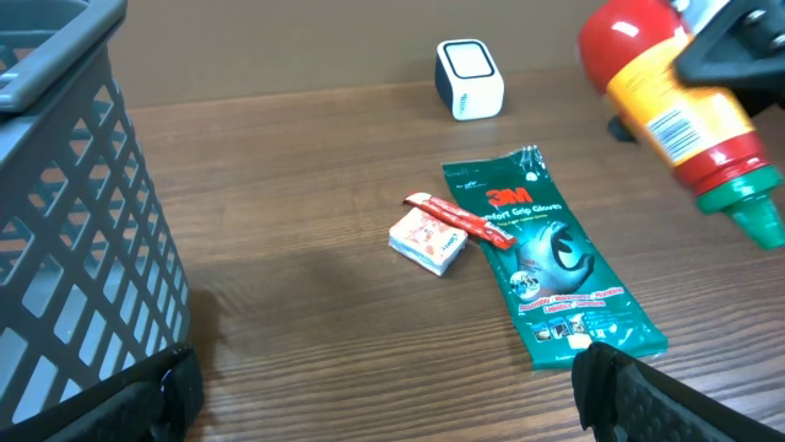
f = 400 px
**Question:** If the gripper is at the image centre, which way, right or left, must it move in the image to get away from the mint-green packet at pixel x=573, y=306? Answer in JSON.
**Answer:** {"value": "left"}

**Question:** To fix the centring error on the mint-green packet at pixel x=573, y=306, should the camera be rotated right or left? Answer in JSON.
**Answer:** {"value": "right"}

